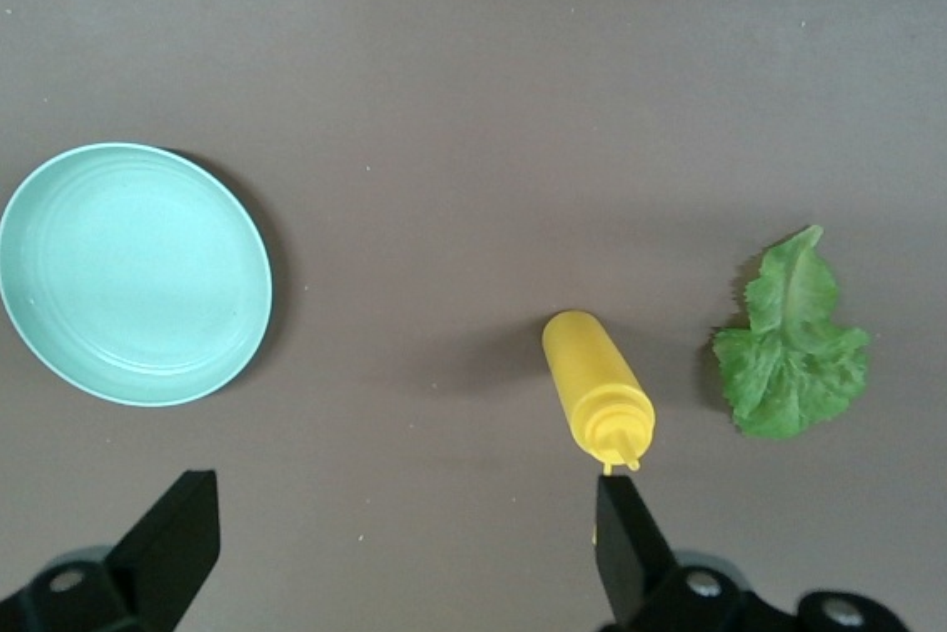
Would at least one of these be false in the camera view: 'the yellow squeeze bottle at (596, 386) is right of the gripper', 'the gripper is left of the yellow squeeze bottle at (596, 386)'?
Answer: No.
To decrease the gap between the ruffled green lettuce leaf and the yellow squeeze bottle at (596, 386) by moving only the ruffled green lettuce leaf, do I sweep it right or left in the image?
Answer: Left.
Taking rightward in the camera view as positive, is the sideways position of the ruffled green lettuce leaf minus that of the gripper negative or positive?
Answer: Positive.
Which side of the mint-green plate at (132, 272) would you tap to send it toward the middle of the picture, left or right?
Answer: Left.
